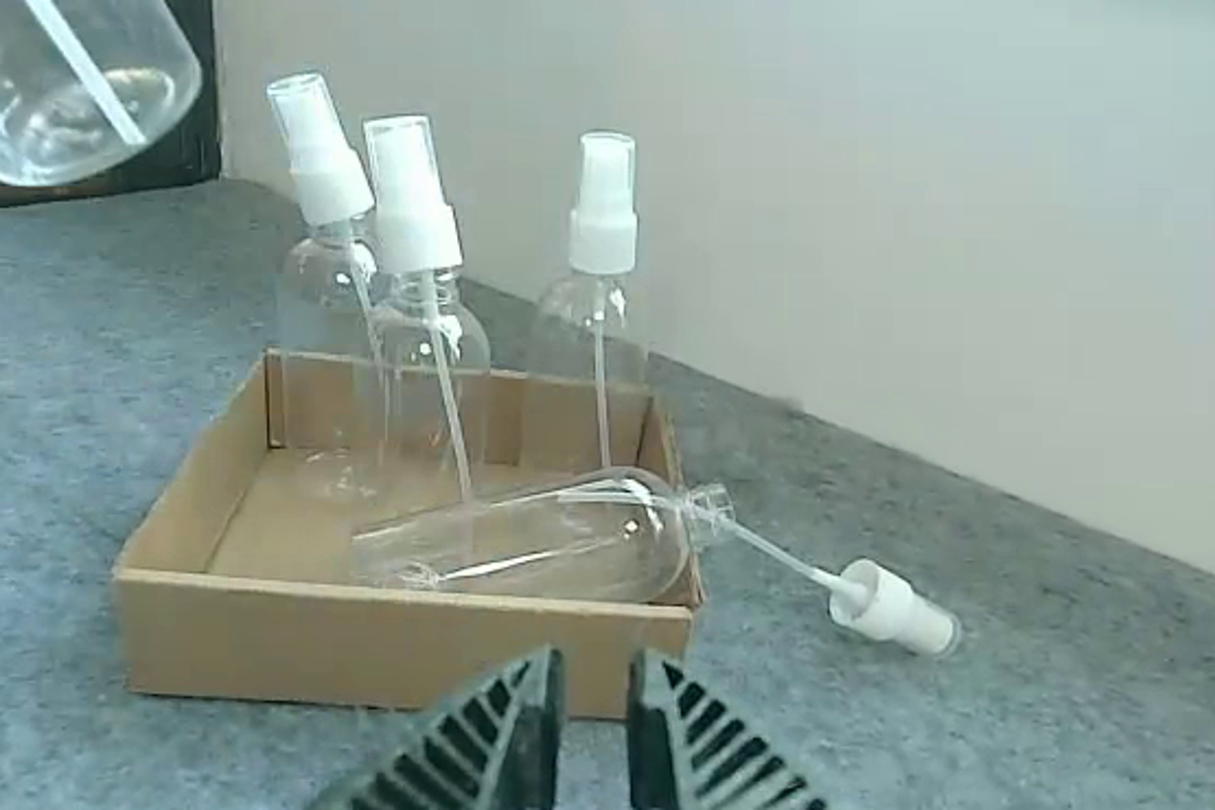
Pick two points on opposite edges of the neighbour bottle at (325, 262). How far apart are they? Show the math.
Real size ≈ 14.8 cm
Opposite edges: (319, 74), (333, 494)
Size in the image = √((333 − 319)² + (494 − 74)²) = 420 px
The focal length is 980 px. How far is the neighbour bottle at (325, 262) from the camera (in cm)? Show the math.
Depth = focal length × real size ÷ size in the image = 980 × 14.8 ÷ 420 = 34.5 cm
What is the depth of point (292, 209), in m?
0.673
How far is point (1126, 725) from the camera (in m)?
0.318
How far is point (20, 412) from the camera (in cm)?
39.5
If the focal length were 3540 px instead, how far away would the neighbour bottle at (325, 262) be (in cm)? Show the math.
Depth = focal length × real size ÷ size in the image = 3540 × 14.8 ÷ 420 = 124.7 cm
